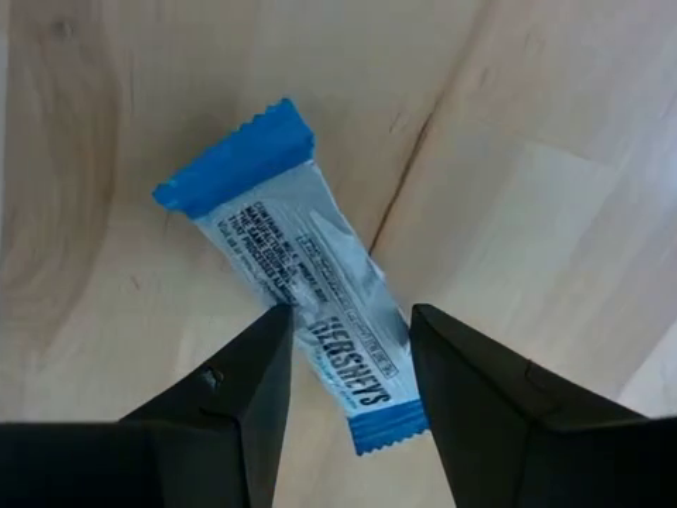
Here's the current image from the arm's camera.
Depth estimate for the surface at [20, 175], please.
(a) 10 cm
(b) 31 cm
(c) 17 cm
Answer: a
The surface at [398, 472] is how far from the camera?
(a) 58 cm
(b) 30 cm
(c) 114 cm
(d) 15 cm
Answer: d
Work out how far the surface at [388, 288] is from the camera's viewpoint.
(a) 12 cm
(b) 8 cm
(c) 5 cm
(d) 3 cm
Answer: a
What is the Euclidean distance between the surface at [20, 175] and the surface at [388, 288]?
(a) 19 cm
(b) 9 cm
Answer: b
